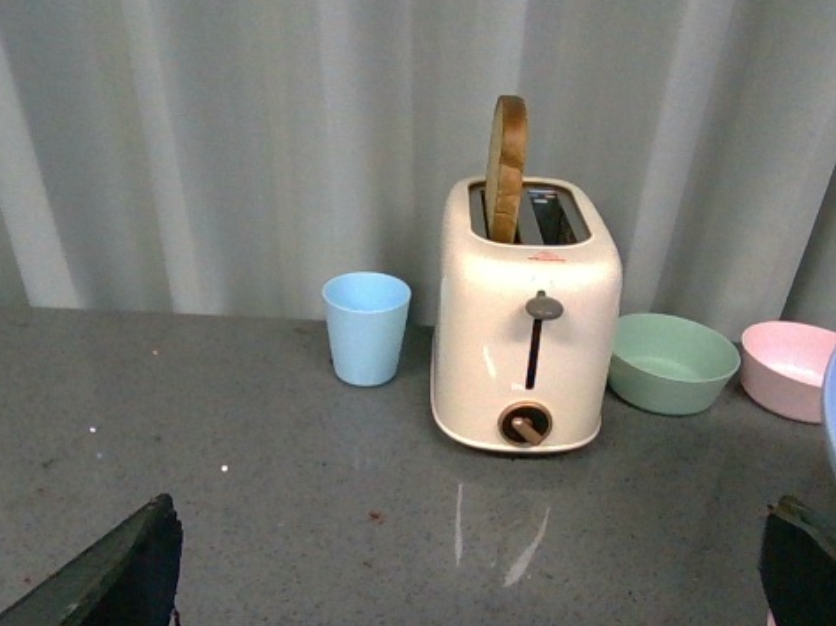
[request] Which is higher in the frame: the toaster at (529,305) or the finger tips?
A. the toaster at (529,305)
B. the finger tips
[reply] A.
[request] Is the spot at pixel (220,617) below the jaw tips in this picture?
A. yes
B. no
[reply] A.
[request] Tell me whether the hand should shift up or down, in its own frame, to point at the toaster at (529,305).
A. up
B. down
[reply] B.
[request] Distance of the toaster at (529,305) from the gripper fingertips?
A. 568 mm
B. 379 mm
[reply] B.
